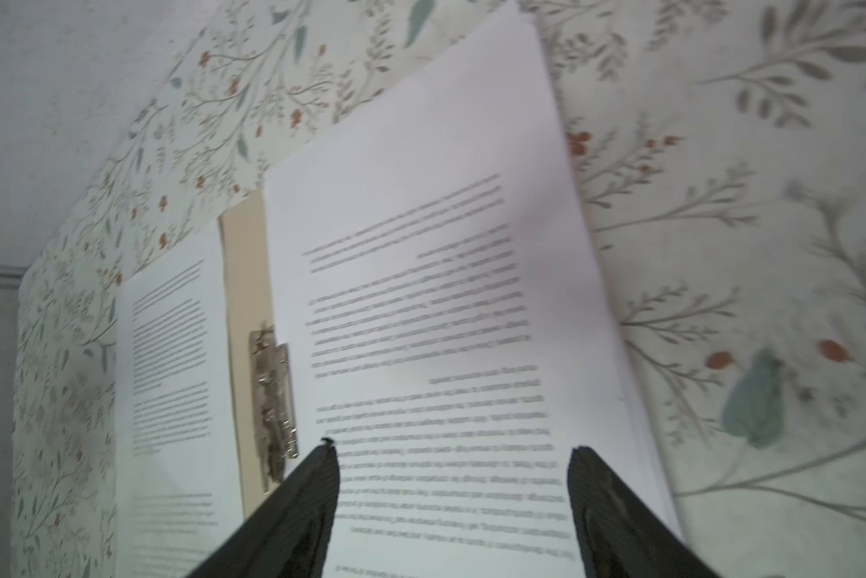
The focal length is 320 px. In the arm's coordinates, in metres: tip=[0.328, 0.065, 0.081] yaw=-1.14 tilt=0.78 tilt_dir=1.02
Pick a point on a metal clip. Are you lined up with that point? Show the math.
Metal clip: at (272, 394)
Spot straight below the gripper: (517, 417)
Gap right in the picture ≈ -0.178 m
Gap up in the picture ≈ -0.002 m
Picture right, in the arm's axes = (cos(yaw), sin(yaw)) = (cos(-1.14), sin(-1.14)) = (0.418, -0.909)
Picture up, in the arm's axes = (-sin(yaw), cos(yaw)) = (0.909, 0.418)
Move = gap right × picture right + gap up × picture up = -0.178 × (0.418, -0.909) + (-0.002) × (0.909, 0.418) = (-0.076, 0.161) m
New position = tip + move = (0.328, 0.065) + (-0.076, 0.161) = (0.252, 0.226) m
Distance to move = √((-0.076)² + 0.161²) = 0.178 m
Lined up (within 0.02 m)? 0.178 ≥ 0.02, so no
